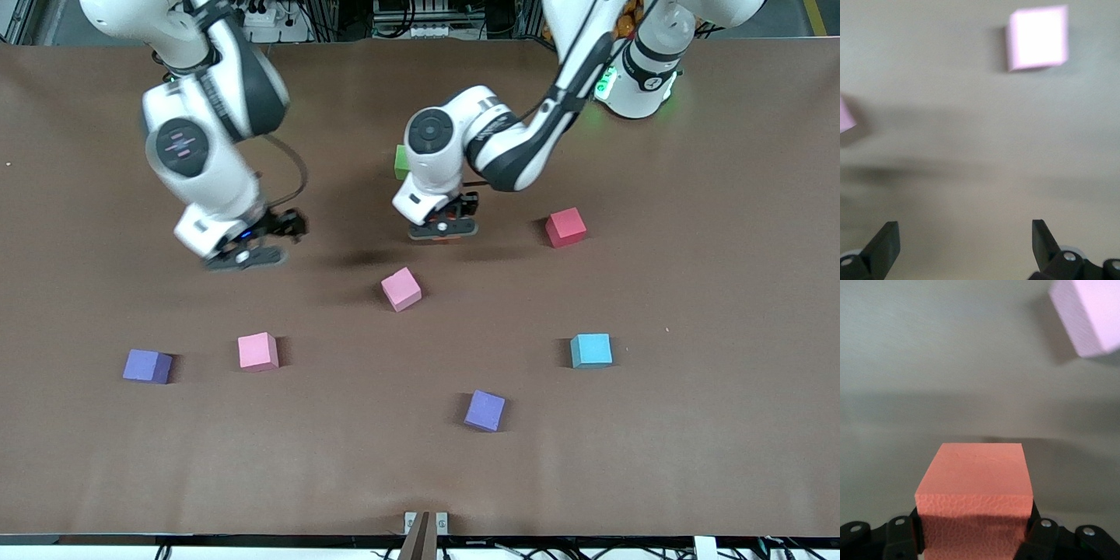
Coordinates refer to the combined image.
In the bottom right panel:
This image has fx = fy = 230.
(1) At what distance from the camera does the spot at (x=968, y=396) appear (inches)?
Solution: Around 8.5 inches.
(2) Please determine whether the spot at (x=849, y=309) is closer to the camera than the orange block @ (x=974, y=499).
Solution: No.
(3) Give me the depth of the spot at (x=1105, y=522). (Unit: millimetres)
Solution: Somewhere near 223 millimetres.
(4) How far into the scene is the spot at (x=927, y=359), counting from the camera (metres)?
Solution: The camera is 0.213 metres from the spot at (x=927, y=359).
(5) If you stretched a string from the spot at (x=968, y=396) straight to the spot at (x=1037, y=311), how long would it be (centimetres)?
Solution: It comes to 9.5 centimetres.
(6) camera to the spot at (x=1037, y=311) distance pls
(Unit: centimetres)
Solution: Estimated at 18.9 centimetres.
